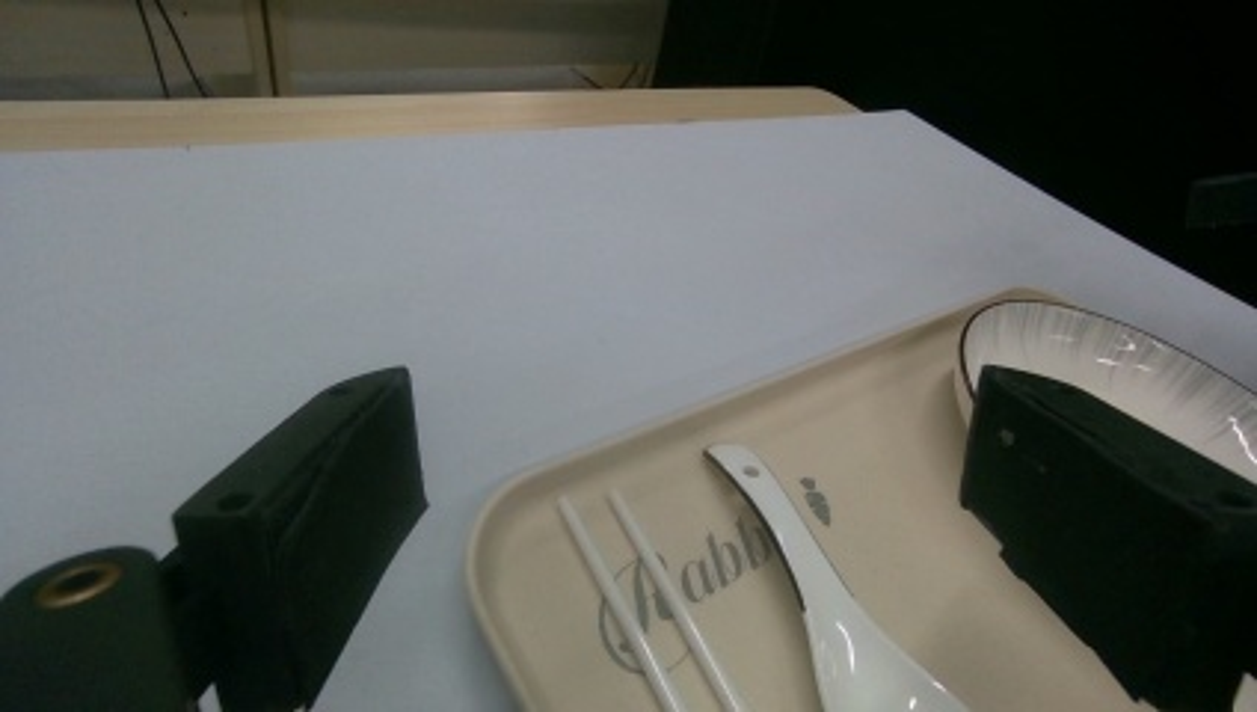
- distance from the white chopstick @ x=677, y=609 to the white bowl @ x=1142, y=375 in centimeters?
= 28.9
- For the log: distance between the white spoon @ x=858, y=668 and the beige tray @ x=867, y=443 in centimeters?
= 10.4
